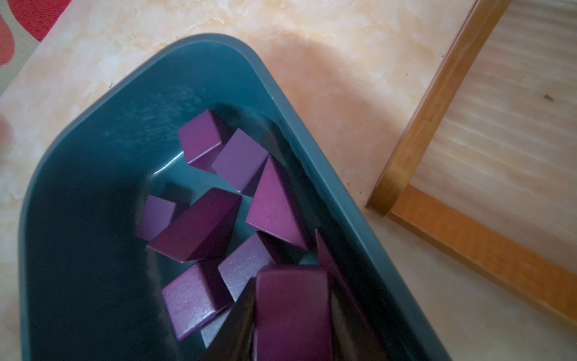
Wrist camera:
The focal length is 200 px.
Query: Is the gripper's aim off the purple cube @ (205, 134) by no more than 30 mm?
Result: No
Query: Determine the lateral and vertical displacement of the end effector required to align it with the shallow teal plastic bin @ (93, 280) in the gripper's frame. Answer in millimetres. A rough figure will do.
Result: 120 mm to the left, 21 mm down
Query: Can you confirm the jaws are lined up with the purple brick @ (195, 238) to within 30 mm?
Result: No
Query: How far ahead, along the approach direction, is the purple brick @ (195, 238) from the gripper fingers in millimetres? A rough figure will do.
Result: Approx. 33 mm
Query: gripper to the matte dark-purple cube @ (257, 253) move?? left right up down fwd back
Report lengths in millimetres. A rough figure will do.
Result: 19 mm to the left, 1 mm up, 20 mm forward
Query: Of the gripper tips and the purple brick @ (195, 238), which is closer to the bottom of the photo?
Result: The gripper tips
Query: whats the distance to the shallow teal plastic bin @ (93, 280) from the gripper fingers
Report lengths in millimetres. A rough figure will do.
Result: Approx. 124 mm
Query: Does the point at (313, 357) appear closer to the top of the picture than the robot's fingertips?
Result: No
